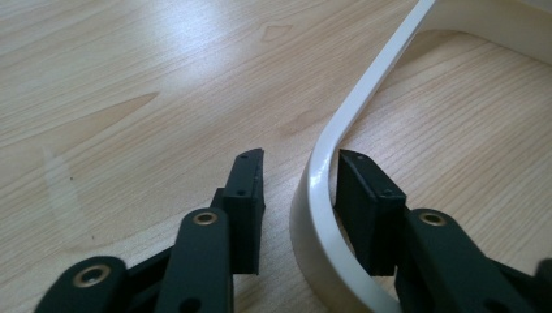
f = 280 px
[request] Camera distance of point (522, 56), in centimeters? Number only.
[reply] 16
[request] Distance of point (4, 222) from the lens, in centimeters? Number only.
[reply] 11
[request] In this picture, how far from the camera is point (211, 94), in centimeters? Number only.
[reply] 14
